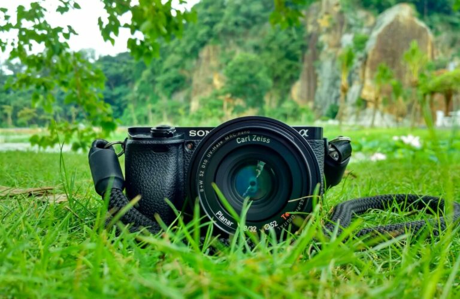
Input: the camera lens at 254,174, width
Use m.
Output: approximately 0.063 meters
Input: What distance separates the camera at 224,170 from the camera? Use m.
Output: approximately 0.343 meters
